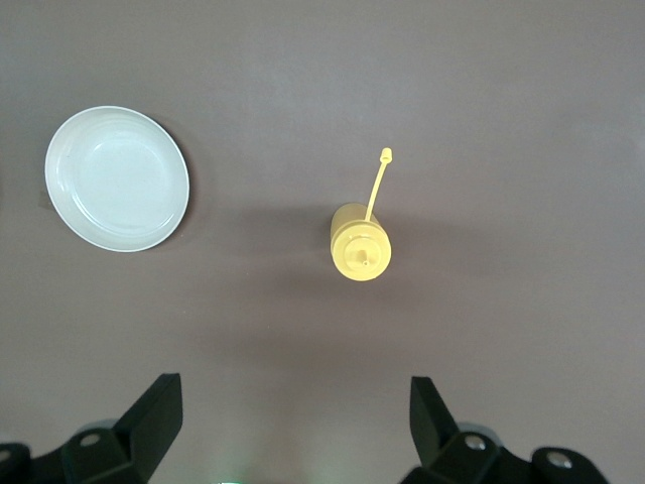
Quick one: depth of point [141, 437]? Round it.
Roughly 0.12 m
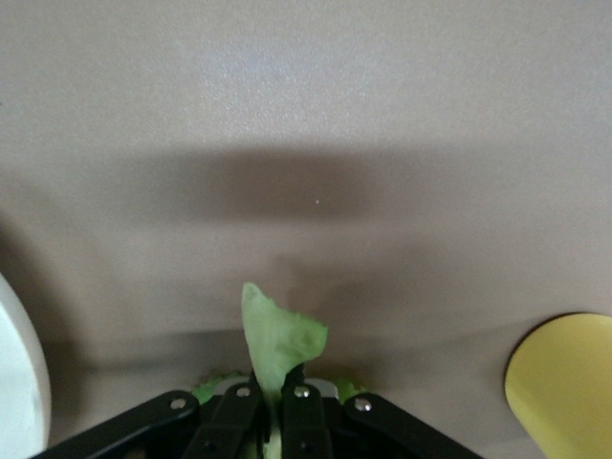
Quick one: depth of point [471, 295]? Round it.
Roughly 0.16 m
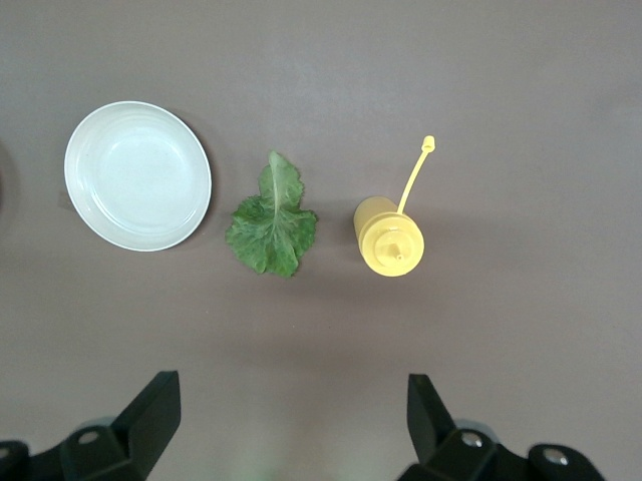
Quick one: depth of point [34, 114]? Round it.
Roughly 0.53 m
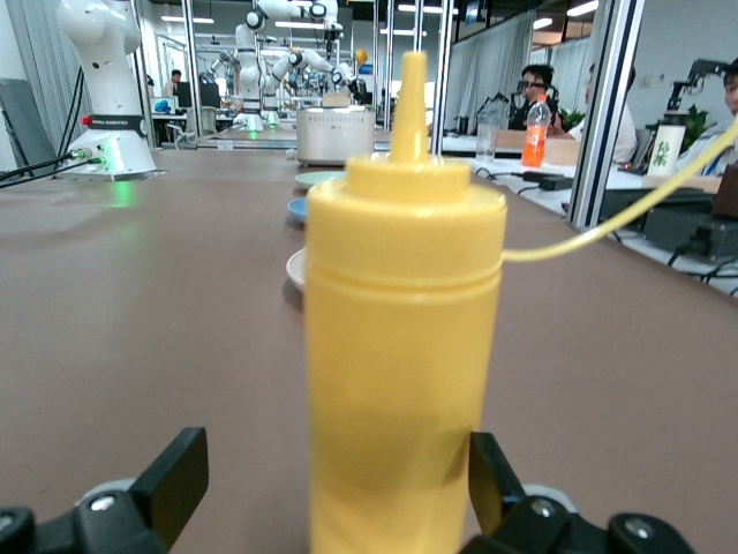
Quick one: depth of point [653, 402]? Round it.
Roughly 0.31 m
